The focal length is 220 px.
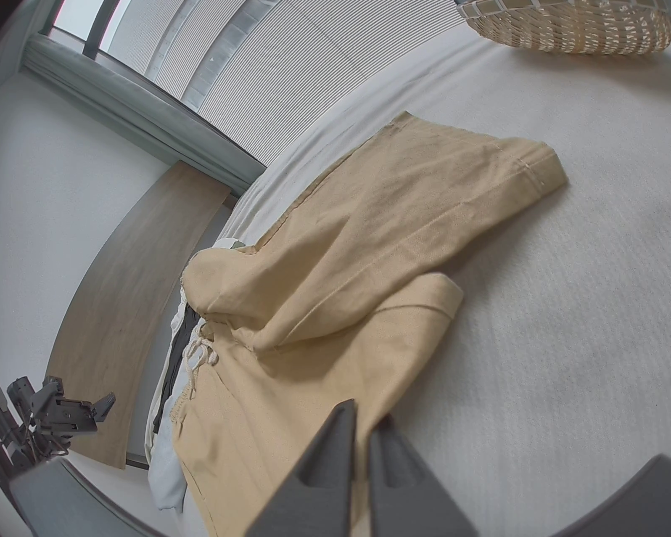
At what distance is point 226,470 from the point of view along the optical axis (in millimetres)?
142

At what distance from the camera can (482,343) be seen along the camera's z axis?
0.234 feet

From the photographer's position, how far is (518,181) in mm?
73

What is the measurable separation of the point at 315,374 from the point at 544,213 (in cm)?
14.4

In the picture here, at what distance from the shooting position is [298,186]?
393 mm

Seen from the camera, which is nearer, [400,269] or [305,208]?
[400,269]

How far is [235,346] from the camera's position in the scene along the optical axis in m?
0.198

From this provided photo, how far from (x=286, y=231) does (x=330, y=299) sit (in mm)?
222

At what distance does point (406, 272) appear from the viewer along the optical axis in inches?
3.20

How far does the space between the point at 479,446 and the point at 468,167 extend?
0.120 metres

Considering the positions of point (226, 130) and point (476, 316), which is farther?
point (226, 130)

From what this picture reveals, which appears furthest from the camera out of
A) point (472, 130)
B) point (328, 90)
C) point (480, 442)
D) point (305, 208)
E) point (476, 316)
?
point (328, 90)

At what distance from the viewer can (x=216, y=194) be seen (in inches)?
48.00

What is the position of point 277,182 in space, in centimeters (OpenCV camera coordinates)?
(-15.1, -22.1, 54.5)

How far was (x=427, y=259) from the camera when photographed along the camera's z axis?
79 mm

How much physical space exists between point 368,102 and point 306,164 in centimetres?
19.4

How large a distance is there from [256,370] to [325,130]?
555mm

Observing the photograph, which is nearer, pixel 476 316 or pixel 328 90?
pixel 476 316

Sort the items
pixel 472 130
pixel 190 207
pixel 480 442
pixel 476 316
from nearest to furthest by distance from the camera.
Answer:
pixel 480 442 → pixel 476 316 → pixel 472 130 → pixel 190 207

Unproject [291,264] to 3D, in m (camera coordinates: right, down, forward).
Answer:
(-0.033, -0.003, 0.162)

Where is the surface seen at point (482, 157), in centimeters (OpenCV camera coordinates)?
(7.1, -5.7, 8.8)

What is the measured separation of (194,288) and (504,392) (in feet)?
1.011

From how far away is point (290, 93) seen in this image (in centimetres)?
94.4
